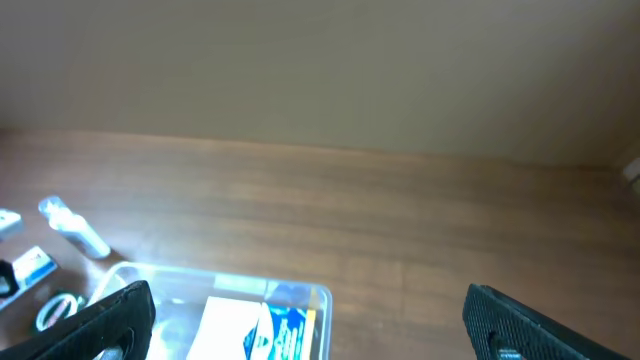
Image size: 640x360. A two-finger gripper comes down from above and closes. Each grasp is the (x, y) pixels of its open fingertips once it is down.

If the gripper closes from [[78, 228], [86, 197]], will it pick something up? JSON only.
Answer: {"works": false, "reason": "misses"}

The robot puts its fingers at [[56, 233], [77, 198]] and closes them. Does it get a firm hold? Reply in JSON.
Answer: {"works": true}

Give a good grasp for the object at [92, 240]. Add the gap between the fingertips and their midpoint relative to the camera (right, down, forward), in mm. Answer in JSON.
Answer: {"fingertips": [[51, 230], [74, 200]], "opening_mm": 59, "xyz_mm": [-401, 58, 509]}

